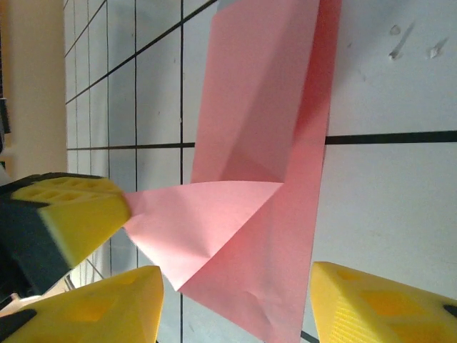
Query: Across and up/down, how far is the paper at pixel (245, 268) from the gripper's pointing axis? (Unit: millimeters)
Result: To line the gripper up with the paper at pixel (245, 268) in its own frame, it should move 8 mm to the right and 61 mm down.
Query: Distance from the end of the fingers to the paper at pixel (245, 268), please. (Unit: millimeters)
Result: The fingertips are 90 mm from the paper at pixel (245, 268).
